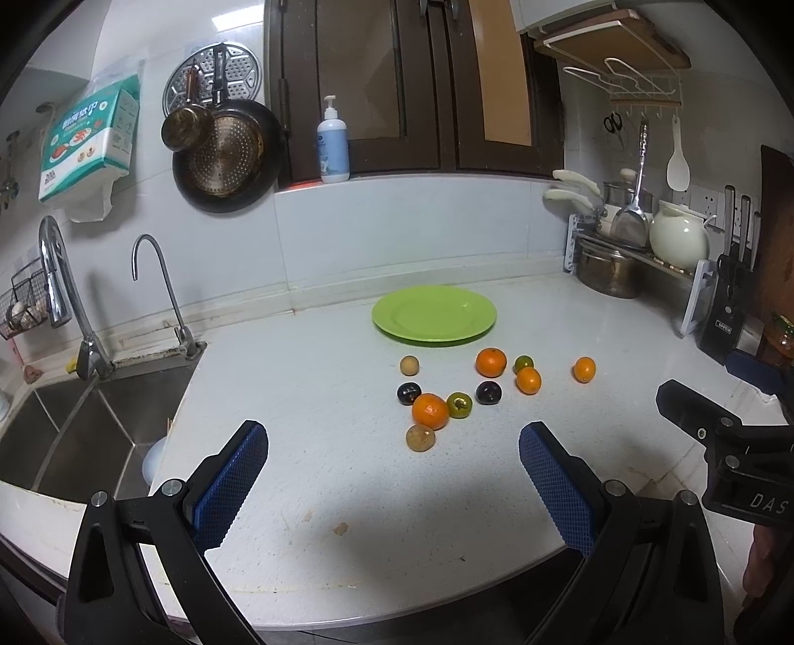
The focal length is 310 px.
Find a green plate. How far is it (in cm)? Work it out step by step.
Pixel: (431, 312)
Edges: (372, 314), (496, 314)
Size in the image = 496 - 372 = 124 px
Actual size ~ 21.4 cm
Depth = focal length * actual size / size in the image = 310 * 21.4 / 124 = 53.5 cm
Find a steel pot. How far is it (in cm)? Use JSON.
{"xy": [605, 269], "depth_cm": 57.4}
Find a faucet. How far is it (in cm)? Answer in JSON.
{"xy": [188, 348], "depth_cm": 49.2}
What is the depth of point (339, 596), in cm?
16.3
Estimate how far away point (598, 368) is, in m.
0.373
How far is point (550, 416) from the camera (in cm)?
31.0
